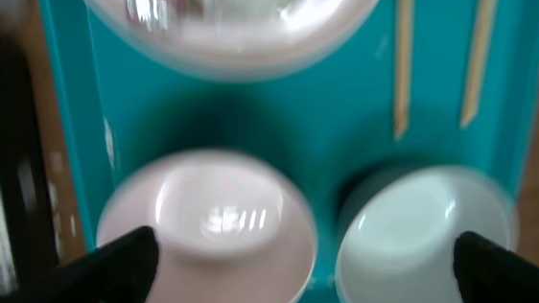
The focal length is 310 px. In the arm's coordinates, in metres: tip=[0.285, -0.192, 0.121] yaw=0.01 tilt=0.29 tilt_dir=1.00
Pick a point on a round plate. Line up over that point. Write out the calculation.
Round plate: at (250, 52)
Spot straight below the gripper: (276, 144)
Error right in the picture ≈ -0.015 m
Error up in the picture ≈ 0.062 m
Picture right, in the arm's axes = (cos(yaw), sin(yaw)) = (cos(0.01), sin(0.01)) = (1.000, 0.010)
Picture up, in the arm's axes = (-sin(yaw), cos(yaw)) = (-0.010, 1.000)
Move = error right × picture right + error up × picture up = -0.015 × (1.000, 0.010) + 0.062 × (-0.010, 1.000) = (-0.016, 0.062) m
Goal = tip + move = (0.285, -0.192) + (-0.016, 0.062) = (0.269, -0.130) m
Distance to move = √((-0.016)² + 0.062²) = 0.064 m
Already lined up (within 0.02 m)? 0.064 ≥ 0.02, so no
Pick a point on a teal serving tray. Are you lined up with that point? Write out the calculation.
Teal serving tray: at (308, 120)
Spot straight below the gripper: (276, 144)
Error right in the picture ≈ 0.022 m
Error up in the picture ≈ 0.017 m
Picture right, in the arm's axes = (cos(yaw), sin(yaw)) = (cos(0.01), sin(0.01)) = (1.000, 0.010)
Picture up, in the arm's axes = (-sin(yaw), cos(yaw)) = (-0.010, 1.000)
Move = error right × picture right + error up × picture up = 0.022 × (1.000, 0.010) + 0.017 × (-0.010, 1.000) = (0.022, 0.017) m
Goal = tip + move = (0.285, -0.192) + (0.022, 0.017) = (0.307, -0.175) m
Distance to move = √(0.022² + 0.017²) = 0.028 m
Lined up (within 0.02 m)? 0.028 ≥ 0.02, so no
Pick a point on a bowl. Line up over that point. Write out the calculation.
Bowl: at (404, 220)
Spot straight below the gripper: (276, 144)
Error right in the picture ≈ 0.097 m
Error up in the picture ≈ -0.062 m
Picture right, in the arm's axes = (cos(yaw), sin(yaw)) = (cos(0.01), sin(0.01)) = (1.000, 0.010)
Picture up, in the arm's axes = (-sin(yaw), cos(yaw)) = (-0.010, 1.000)
Move = error right × picture right + error up × picture up = 0.097 × (1.000, 0.010) + (-0.062) × (-0.010, 1.000) = (0.098, -0.061) m
Goal = tip + move = (0.285, -0.192) + (0.098, -0.061) = (0.383, -0.253) m
Distance to move = √(0.098² + (-0.061)²) = 0.115 m
Already lined up (within 0.02 m)? 0.115 ≥ 0.02, so no
